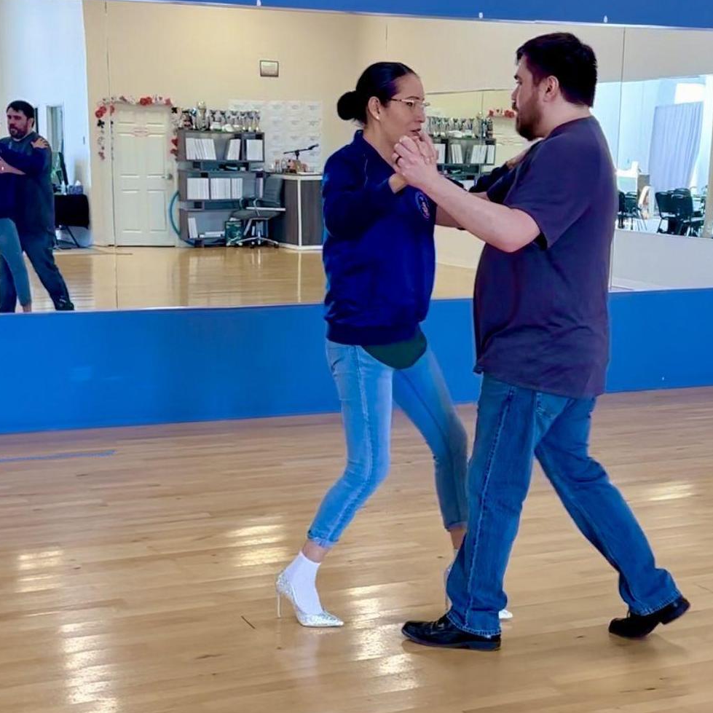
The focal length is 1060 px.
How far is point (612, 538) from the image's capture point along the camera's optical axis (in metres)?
2.85

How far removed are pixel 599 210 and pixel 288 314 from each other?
10.4 ft

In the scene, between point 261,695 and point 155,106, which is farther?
point 155,106

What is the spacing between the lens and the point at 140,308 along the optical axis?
542 centimetres

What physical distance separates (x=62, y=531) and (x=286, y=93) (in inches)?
104

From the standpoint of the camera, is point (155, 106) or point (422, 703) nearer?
point (422, 703)

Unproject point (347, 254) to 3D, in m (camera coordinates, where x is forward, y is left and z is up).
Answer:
(2.81, 0.02, 0.27)

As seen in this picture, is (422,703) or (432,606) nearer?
(422,703)

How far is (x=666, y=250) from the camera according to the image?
7308 millimetres

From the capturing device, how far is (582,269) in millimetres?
2618

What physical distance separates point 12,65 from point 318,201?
1.62 m

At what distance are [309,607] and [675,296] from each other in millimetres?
4148

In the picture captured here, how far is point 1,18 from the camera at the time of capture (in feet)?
16.4

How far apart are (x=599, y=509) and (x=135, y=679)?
4.23ft

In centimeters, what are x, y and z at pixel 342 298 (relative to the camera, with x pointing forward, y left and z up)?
(284, 4, 15)

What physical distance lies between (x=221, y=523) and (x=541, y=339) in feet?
5.74

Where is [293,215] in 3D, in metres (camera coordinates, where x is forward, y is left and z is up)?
(5.69, 0.34, 0.75)

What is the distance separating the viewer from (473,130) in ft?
20.1

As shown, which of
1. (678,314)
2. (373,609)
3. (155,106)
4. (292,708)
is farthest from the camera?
(678,314)

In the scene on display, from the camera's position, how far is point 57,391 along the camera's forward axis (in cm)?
532

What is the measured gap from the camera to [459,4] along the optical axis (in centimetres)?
572

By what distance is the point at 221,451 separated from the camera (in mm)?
4970

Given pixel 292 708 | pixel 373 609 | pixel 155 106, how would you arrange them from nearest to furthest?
1. pixel 292 708
2. pixel 373 609
3. pixel 155 106
